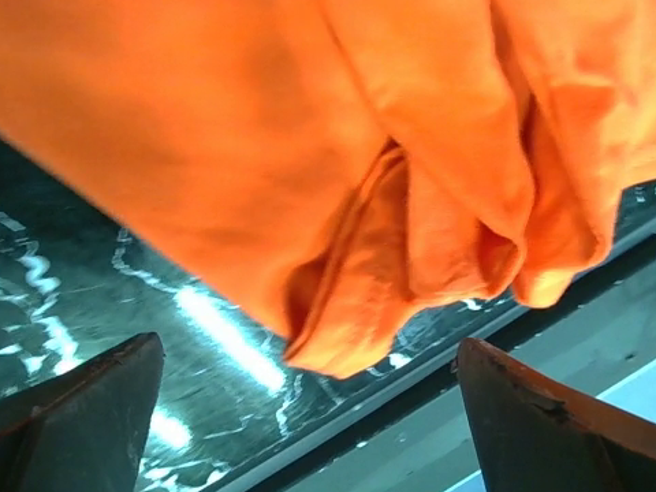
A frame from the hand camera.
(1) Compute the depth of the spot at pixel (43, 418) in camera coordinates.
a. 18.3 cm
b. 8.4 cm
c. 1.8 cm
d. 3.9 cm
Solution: b
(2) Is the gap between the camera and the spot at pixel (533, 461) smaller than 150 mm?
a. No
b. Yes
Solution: b
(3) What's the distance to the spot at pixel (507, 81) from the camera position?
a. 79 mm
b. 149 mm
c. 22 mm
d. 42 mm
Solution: b
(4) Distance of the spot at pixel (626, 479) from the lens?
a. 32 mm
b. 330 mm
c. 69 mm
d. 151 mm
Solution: c
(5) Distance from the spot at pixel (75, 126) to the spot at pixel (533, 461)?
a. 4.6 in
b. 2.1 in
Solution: a
